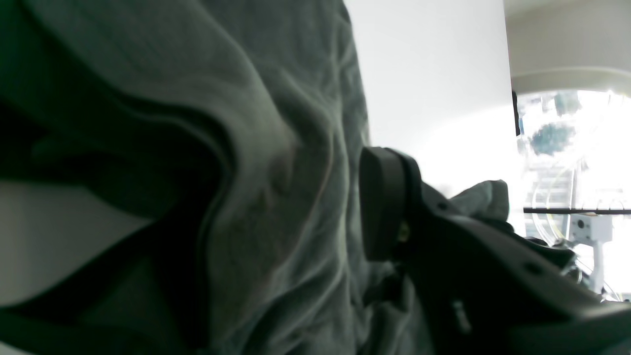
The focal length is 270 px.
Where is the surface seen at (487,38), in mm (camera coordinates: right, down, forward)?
(306, -260, 486)

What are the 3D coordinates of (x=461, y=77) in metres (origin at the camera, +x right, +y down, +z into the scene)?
(0.201, -0.148, 0.383)

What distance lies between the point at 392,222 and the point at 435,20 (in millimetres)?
348

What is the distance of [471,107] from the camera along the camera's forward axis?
1.331ft

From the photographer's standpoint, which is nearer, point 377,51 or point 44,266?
point 44,266

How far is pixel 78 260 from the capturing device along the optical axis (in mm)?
85

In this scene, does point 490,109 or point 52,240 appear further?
point 490,109

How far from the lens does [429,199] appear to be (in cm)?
8.5

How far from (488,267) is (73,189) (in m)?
0.12

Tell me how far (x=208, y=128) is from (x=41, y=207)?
2.37 inches

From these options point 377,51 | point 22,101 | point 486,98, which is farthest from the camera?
point 486,98

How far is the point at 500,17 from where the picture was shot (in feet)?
1.82

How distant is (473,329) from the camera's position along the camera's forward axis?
0.07 metres

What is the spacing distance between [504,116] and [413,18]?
35.9 cm

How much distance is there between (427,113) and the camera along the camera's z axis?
0.30 meters

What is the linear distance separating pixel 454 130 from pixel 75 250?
15.10 inches

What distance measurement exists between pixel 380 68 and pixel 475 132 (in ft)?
0.83

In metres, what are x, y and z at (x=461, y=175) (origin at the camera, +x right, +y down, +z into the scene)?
(0.190, -0.006, 0.361)

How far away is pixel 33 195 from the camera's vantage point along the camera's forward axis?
8.5cm

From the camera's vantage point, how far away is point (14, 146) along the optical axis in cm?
7.7

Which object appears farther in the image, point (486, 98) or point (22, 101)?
point (486, 98)

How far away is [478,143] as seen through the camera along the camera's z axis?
0.42 m

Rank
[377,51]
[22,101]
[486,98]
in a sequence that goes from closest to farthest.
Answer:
[22,101], [377,51], [486,98]
